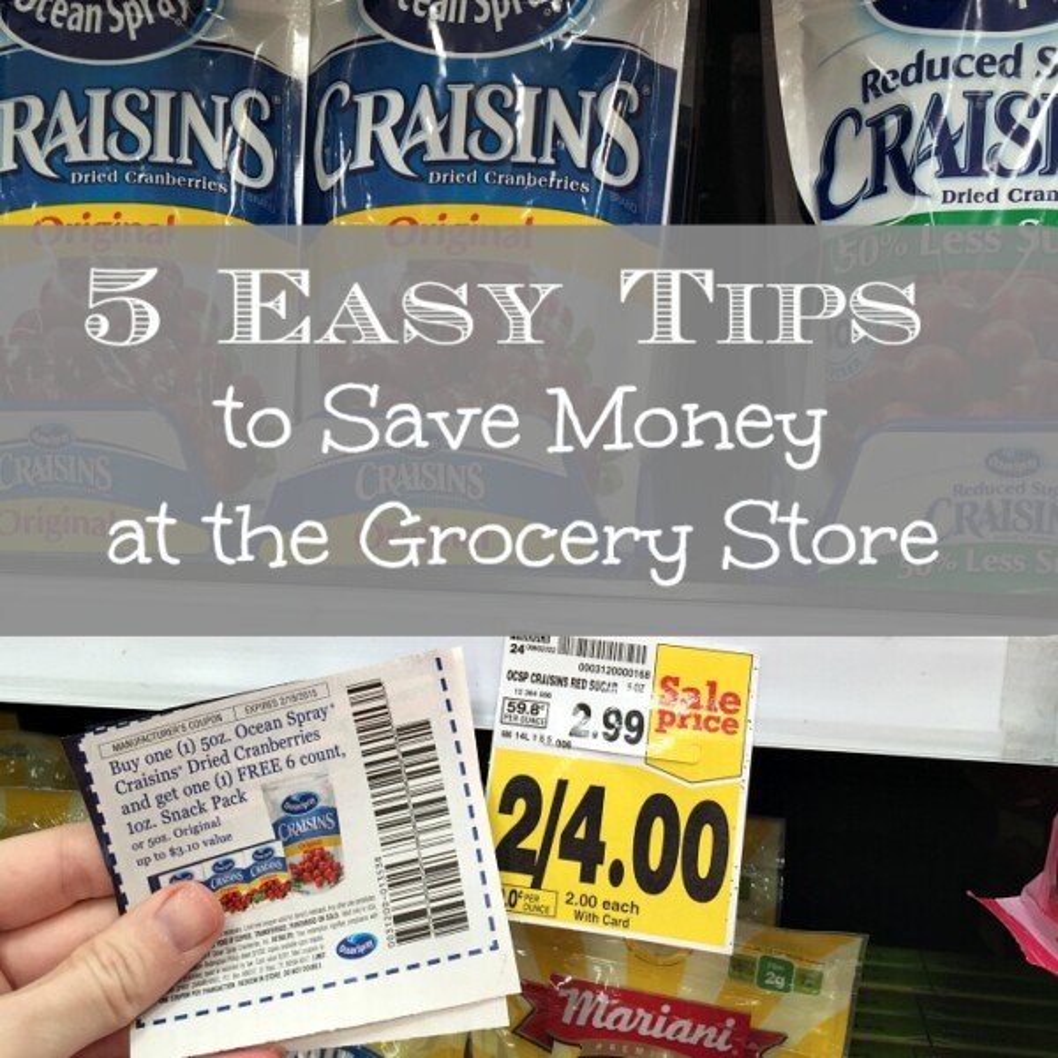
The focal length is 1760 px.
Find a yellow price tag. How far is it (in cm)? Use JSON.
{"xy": [623, 789], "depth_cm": 39.2}
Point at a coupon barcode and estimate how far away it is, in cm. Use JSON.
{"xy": [408, 819], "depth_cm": 39.0}
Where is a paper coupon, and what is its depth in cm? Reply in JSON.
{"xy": [314, 856], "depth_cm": 39.0}
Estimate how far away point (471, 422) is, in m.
0.416
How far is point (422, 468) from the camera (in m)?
0.417
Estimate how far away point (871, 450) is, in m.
0.405
